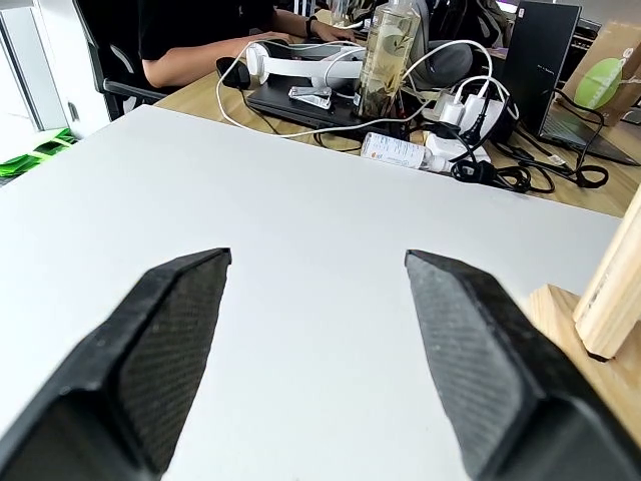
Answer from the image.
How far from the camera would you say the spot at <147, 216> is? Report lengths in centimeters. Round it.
30 cm
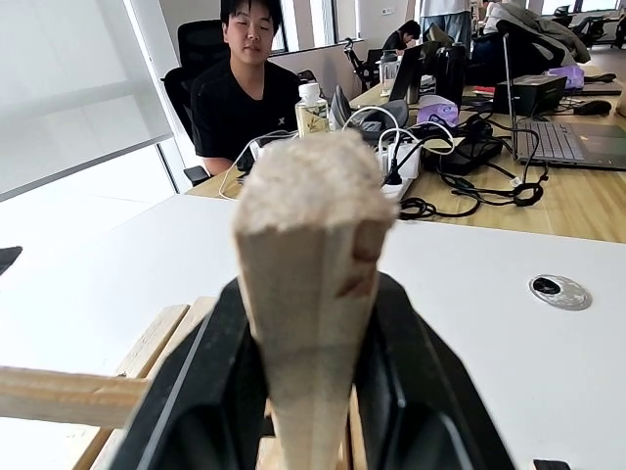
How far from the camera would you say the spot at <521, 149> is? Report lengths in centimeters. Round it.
70 cm
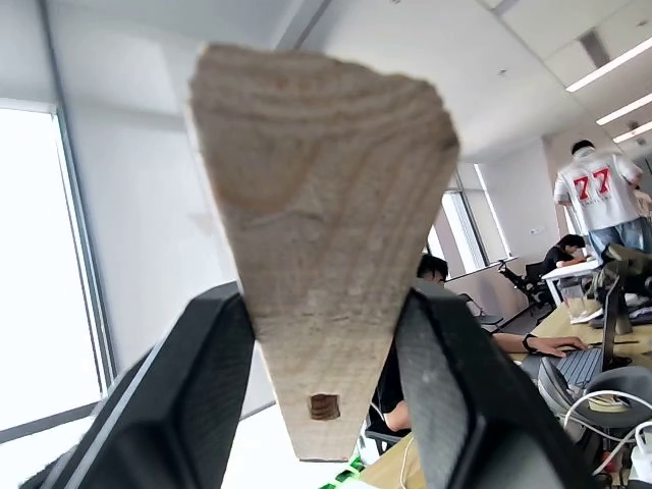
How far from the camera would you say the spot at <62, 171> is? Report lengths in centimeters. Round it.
129 cm
